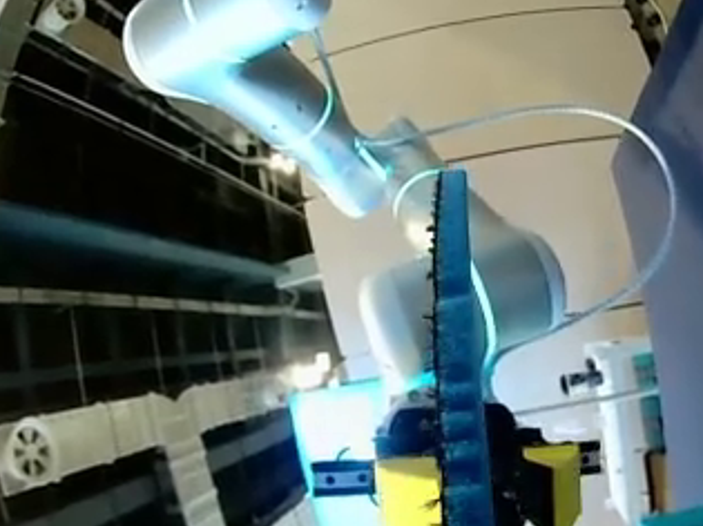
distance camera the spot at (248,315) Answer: 6.5 meters
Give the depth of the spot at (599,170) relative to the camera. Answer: 2.0 meters
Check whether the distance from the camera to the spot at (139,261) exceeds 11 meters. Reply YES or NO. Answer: NO
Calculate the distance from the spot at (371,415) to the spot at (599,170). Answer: 1.5 meters
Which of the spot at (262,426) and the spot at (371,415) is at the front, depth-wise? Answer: the spot at (371,415)
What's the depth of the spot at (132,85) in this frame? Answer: 5.1 meters
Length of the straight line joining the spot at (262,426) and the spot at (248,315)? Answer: 1.5 meters
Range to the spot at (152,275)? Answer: 5.3 meters
